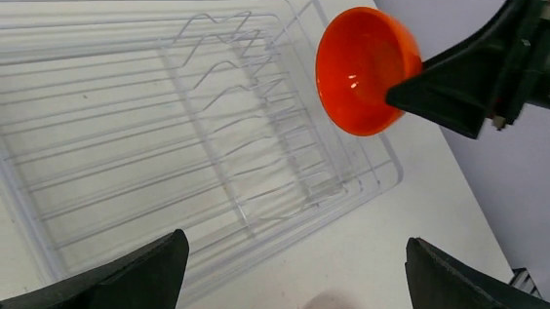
Question: Would a small pan to the right move the rack at x=161, y=113 closer to the edge of the picture?
[a] no
[b] yes
Answer: b

Question: With the camera turning leftward, would whatever is at the centre of the current view leave the shot later or earlier than the rack at x=161, y=113?
[a] later
[b] earlier
Answer: b

